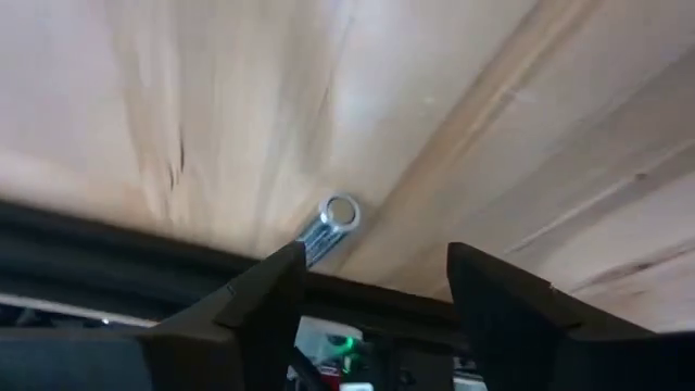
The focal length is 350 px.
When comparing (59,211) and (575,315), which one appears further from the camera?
(59,211)

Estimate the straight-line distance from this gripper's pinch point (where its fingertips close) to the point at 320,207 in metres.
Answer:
0.028

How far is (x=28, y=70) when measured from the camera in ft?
0.278

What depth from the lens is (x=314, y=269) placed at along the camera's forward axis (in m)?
0.166

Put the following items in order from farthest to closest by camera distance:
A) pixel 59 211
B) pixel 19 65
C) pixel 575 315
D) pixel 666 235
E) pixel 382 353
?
pixel 382 353
pixel 59 211
pixel 666 235
pixel 19 65
pixel 575 315

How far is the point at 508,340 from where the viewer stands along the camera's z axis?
7.4cm

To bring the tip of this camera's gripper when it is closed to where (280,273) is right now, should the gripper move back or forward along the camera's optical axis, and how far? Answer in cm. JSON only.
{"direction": "back", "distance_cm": 2.9}

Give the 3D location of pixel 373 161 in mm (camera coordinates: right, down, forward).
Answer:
(7, -11, 101)

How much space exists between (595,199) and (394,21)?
0.084 meters

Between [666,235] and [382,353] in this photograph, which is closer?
[666,235]

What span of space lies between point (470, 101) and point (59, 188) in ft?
0.470

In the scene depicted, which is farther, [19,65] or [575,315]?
[19,65]

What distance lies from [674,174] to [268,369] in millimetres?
115

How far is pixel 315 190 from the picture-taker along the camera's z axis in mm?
115

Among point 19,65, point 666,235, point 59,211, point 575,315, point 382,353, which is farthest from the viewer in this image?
point 382,353

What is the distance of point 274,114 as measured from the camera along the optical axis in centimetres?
9.0

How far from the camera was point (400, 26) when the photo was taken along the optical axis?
0.069m

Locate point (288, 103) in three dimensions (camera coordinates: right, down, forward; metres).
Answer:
(-0.015, -0.023, 0.086)

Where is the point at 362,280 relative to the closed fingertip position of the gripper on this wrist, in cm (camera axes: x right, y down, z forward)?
(-0.4, 2.1, 6.3)

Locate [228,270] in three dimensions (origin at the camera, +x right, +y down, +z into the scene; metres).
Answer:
(-0.055, 0.033, 0.158)

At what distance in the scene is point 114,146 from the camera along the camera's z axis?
0.105 m

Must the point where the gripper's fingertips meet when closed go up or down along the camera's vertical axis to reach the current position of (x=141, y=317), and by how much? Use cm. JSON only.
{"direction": "down", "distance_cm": 4.4}

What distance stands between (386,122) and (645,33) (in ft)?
0.174

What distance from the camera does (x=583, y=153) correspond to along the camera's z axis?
0.091m

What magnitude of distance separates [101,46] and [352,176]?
2.72 inches

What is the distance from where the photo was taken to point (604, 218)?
114mm

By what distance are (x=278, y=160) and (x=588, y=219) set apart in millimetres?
102
